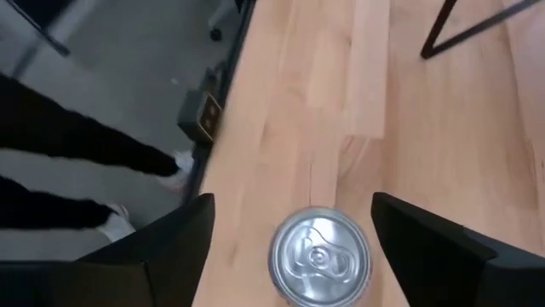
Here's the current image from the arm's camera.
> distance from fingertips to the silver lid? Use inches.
2.5
